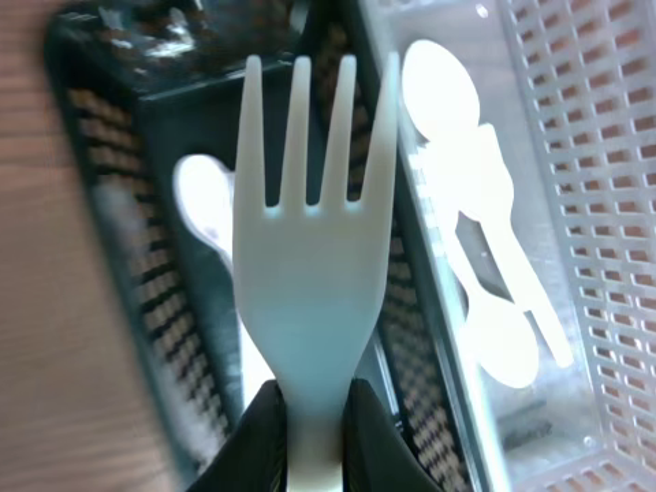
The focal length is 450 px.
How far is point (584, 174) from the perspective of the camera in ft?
0.851

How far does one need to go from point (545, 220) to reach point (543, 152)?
0.044m

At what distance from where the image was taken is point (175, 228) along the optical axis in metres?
0.249

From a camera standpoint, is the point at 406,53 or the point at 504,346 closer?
the point at 406,53

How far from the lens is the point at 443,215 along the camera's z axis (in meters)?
0.278

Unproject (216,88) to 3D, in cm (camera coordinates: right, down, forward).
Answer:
(-6.4, -9.0, 25.1)

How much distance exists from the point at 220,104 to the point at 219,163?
3.4 centimetres

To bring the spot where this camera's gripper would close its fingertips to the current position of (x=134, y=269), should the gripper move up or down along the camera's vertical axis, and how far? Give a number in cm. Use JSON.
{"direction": "up", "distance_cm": 2.4}

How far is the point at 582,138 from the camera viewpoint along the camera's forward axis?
252 millimetres

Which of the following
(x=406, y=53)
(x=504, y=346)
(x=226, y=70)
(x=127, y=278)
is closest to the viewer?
(x=127, y=278)

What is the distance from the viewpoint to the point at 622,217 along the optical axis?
243 millimetres

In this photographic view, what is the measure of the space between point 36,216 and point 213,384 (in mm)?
138

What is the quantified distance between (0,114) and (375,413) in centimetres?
26.8

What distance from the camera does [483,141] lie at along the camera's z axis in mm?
280

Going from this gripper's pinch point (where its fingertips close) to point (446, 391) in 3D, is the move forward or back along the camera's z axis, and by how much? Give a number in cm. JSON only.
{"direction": "forward", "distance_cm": 10.7}

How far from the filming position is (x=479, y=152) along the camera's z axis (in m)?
0.280

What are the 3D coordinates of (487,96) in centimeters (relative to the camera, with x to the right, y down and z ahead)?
(9.9, -9.4, 28.2)

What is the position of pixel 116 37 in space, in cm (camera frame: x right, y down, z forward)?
(-8.8, -8.7, 18.1)

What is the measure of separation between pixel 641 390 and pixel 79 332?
328 millimetres

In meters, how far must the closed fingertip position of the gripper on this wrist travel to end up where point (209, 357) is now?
0.174

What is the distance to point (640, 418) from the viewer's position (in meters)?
0.271

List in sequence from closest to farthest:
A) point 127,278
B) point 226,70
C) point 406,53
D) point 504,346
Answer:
point 127,278 → point 226,70 → point 406,53 → point 504,346

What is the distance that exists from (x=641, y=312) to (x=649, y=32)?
14.3cm

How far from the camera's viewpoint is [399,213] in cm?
19.3

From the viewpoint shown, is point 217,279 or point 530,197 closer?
point 217,279

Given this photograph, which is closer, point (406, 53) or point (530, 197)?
point (406, 53)

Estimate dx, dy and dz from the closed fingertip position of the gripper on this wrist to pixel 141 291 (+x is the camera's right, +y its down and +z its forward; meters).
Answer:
(-0.074, -0.015, 0.089)
